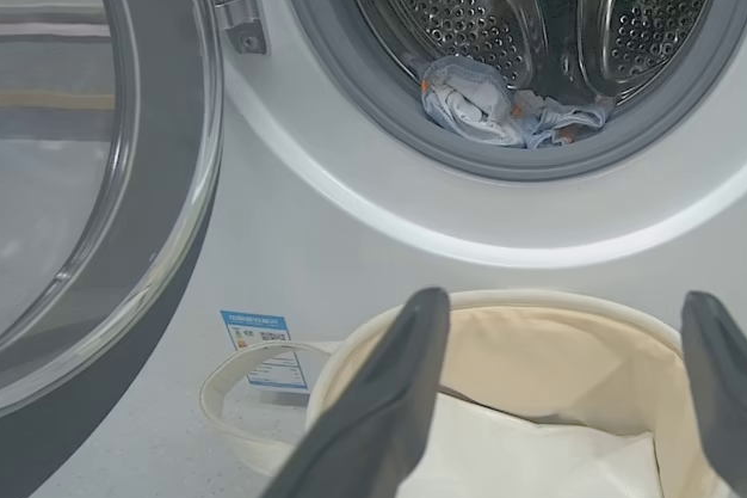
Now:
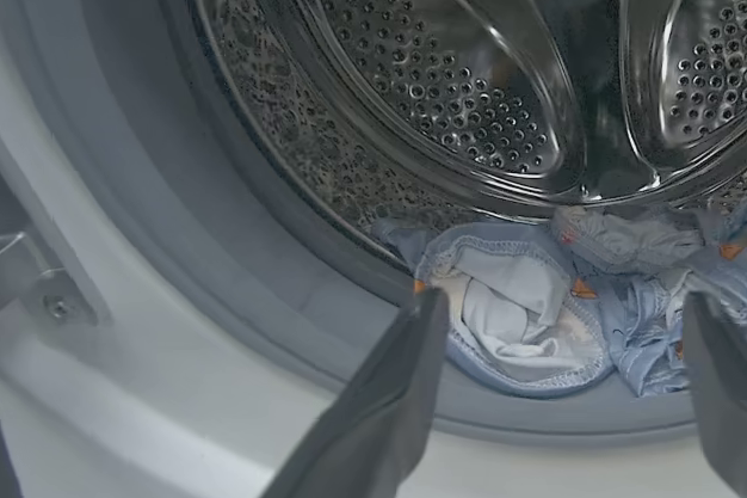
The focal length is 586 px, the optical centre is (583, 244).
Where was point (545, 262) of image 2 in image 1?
[497, 88]
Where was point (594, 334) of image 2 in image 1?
[517, 132]
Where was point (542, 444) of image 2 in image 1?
[477, 174]
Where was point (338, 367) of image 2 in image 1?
[379, 102]
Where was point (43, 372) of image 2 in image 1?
[229, 76]
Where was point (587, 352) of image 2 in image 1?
[510, 135]
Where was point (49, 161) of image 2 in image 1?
out of view
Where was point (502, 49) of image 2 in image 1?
out of view
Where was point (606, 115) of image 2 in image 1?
[565, 46]
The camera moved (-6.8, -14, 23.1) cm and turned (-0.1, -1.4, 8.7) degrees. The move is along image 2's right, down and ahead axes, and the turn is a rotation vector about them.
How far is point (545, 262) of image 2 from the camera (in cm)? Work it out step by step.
Match in image 1: (497, 88)
Lens distortion: small
Without the rotation = (497, 88) rotated by (0.1, 1.4, -8.7) degrees = (489, 101)
Shift in y = 101 − 262 = -161 px
Pixels from centre = 101 − 244 = -143 px
Depth = (focal length × move down − pixels from centre × move ahead) ÷ shift = (586 × (-14) − (-143) × 23.1) ÷ (-161) = (-8204 − (-3303.3)) ÷ (-161) = -4900.7 ÷ (-161) = 30.4 cm
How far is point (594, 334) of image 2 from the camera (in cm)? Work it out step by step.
Match in image 1: (517, 132)
Lens distortion: small
Without the rotation = (517, 132) rotated by (0.1, 1.4, -8.7) degrees = (515, 141)
Shift in y = 141 − 334 = -193 px
Pixels from centre = 141 − 244 = -103 px
Depth = (focal length × move down − pixels from centre × move ahead) ÷ shift = (586 × (-14) − (-103) × 23.1) ÷ (-193) = (-8204 − (-2379.3)) ÷ (-193) = -5824.7 ÷ (-193) = 30.2 cm
